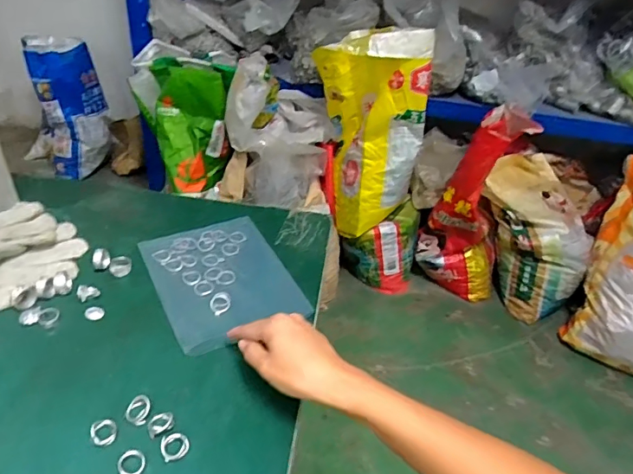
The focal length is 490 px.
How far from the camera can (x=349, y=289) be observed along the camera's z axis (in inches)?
66.35

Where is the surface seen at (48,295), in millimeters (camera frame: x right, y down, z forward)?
(-292, 64, 518)

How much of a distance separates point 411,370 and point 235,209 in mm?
965

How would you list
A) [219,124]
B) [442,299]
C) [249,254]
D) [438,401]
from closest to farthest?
[249,254] → [438,401] → [219,124] → [442,299]

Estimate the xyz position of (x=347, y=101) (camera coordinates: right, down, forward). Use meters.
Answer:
(0.092, -0.405, 1.458)

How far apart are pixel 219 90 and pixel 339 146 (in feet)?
1.343

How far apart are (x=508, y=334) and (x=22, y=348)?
1.506 m

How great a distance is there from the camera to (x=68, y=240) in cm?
60.1

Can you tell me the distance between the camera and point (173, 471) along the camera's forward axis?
0.387 meters

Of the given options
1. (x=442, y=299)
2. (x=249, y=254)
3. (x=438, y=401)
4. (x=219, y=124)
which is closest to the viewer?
(x=249, y=254)

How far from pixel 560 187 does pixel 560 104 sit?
304mm

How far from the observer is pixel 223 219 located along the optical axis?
2.178ft

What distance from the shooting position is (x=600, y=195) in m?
1.853

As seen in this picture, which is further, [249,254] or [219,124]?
[219,124]

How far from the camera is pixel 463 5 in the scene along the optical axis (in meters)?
1.662

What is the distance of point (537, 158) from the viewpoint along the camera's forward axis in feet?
5.891

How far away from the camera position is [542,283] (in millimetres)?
1623

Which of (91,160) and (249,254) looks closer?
(249,254)

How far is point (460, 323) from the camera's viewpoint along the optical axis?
1.648 m

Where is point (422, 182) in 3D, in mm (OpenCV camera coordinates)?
(358, -184, 1661)

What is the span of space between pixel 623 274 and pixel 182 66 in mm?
1468

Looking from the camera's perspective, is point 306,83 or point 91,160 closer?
point 306,83

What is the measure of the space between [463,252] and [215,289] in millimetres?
1221
